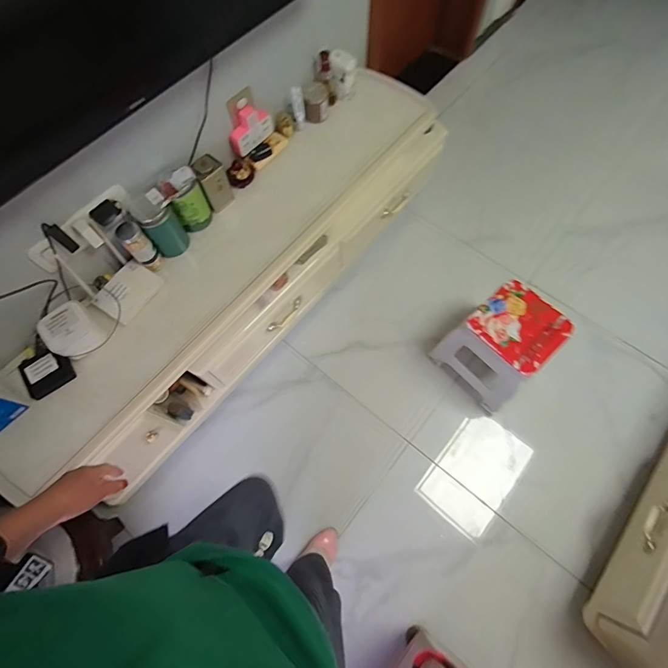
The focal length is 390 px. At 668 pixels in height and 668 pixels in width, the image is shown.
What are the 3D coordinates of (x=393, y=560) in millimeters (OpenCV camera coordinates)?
(177, 677, 1153)

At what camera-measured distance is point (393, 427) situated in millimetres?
1306

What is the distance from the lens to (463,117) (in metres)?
1.913

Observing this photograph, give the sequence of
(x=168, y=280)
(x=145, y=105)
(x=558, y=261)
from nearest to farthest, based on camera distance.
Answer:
1. (x=145, y=105)
2. (x=168, y=280)
3. (x=558, y=261)

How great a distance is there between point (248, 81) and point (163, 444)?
1056mm

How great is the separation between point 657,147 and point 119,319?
2.347 meters

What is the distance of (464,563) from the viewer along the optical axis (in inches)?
45.82

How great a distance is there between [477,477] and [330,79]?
1.356m

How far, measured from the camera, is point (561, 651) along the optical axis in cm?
107.8

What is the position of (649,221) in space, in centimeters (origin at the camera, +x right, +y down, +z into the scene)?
(125.9, -44.7, 153.8)

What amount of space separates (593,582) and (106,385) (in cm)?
143.1

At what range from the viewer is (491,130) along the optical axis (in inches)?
74.39

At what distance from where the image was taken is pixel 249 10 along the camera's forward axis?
33.81 inches

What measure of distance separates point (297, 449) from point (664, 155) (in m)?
2.091

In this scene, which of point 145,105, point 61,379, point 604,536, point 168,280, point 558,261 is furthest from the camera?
point 558,261

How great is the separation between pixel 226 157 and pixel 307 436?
90.3 centimetres

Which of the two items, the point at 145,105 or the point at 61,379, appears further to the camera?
the point at 61,379

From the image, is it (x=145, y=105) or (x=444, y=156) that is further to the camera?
(x=444, y=156)

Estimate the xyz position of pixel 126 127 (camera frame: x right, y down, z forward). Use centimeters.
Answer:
(-41.4, -41.0, 76.7)

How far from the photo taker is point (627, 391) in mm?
1343

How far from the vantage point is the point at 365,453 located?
1.276 metres

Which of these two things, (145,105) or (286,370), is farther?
(286,370)

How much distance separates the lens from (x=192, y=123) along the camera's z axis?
0.964m
